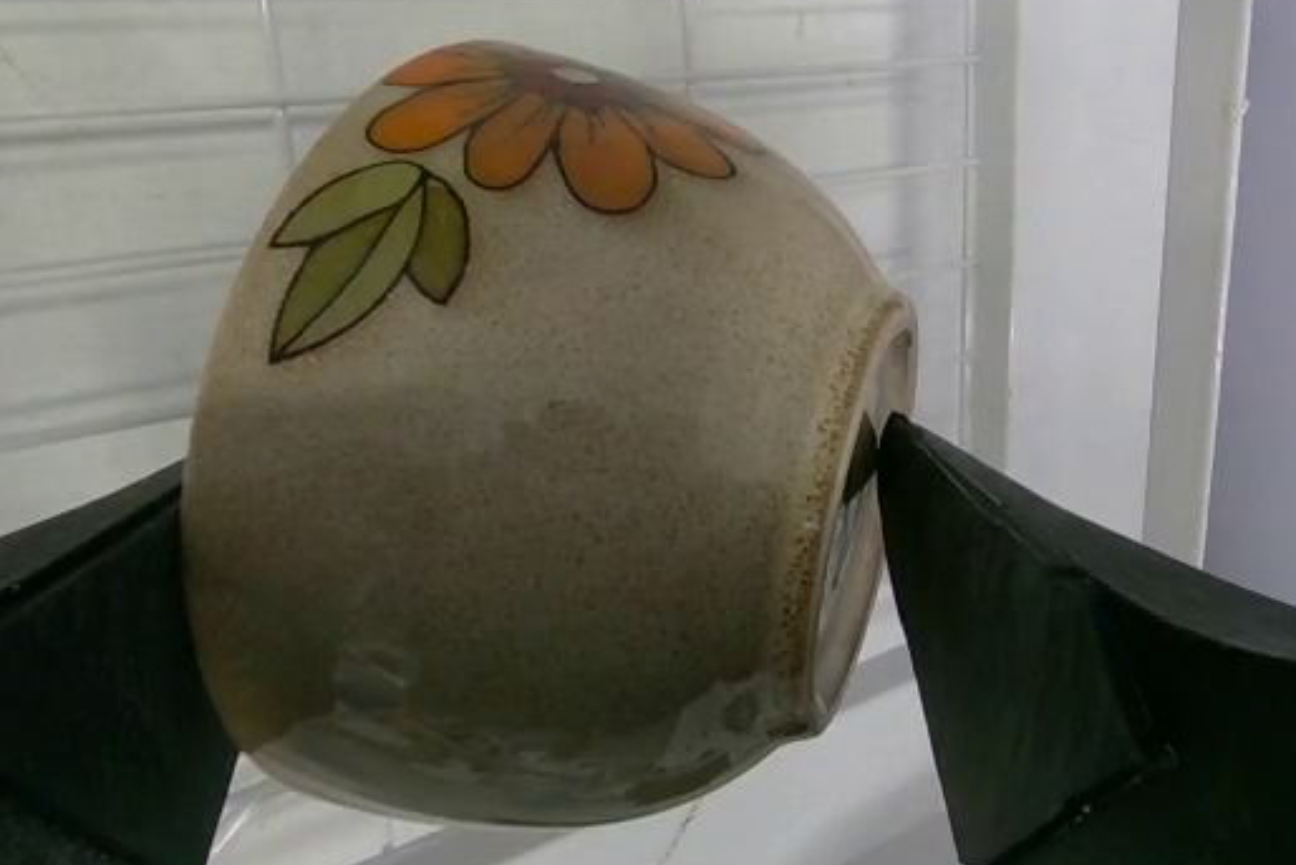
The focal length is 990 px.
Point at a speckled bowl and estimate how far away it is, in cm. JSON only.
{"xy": [563, 364], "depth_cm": 10.2}
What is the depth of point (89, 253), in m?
0.199
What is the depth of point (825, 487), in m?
0.105
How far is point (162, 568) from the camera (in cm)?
10.4
